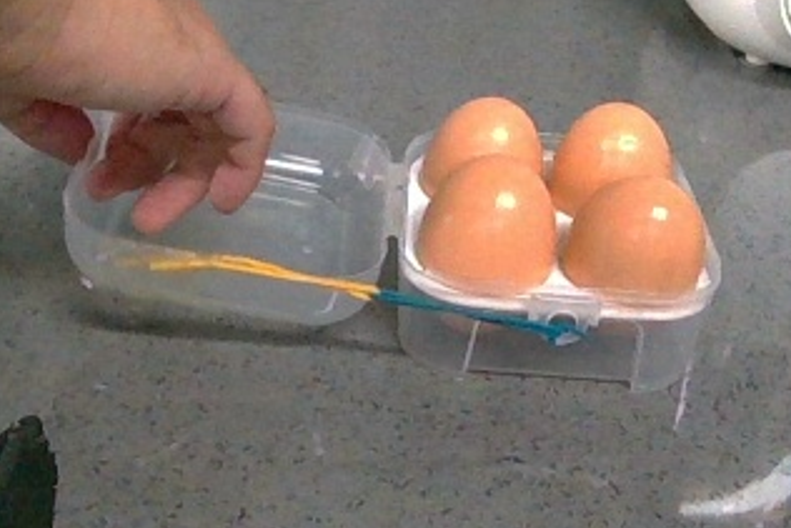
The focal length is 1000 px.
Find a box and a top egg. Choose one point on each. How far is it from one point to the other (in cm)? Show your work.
Box: pixel (331, 203), depth: about 40.6 cm
Top egg: pixel (491, 123), depth: about 33.8 cm
Gap across the image: about 6.2 cm
Depth gap = 40.6 - 33.8 = 6.8 cm
Distance = sqrt(gap across the image^2 + depth gap^2) = sqrt(6.2^2 + 6.8^2) = 9.2 cm
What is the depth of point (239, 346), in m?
0.33
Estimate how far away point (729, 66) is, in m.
0.55
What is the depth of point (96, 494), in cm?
27.1
